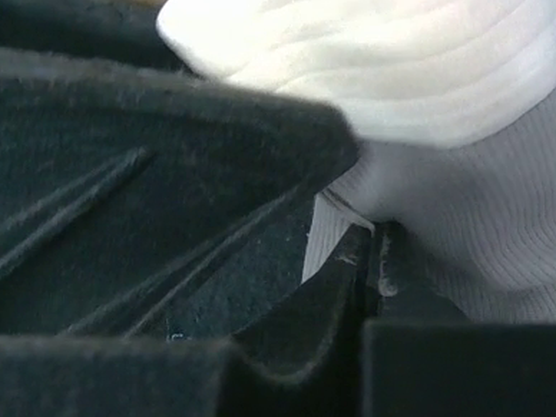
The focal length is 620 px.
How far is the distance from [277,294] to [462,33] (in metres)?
0.120

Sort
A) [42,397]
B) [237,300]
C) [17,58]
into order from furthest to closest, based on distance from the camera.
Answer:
[237,300] → [17,58] → [42,397]

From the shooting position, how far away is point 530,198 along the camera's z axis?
112 mm

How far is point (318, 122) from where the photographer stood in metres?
0.102

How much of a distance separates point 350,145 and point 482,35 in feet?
0.096

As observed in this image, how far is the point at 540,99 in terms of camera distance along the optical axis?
0.099 meters

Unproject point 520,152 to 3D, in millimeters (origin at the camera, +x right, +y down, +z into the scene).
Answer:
(43, -10, 105)

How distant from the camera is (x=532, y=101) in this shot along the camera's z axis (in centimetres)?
9.8

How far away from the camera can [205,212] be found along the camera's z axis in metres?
0.107

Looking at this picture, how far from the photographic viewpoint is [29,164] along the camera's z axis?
9.4 cm

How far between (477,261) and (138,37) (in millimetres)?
80

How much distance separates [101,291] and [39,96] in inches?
1.35

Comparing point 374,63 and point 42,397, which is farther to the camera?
point 374,63

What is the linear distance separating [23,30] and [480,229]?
0.302 feet

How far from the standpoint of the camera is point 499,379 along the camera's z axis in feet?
0.104

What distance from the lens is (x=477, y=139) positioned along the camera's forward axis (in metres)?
0.100

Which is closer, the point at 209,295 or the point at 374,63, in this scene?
the point at 374,63

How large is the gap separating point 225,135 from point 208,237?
0.064 ft

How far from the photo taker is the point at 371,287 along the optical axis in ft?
0.334

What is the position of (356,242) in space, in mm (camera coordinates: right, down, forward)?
(16, 7, 129)

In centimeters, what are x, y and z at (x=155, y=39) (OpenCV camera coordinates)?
(-2.3, -3.3, 12.4)

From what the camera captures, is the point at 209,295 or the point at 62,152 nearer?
the point at 62,152

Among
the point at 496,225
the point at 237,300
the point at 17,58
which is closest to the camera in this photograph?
the point at 17,58
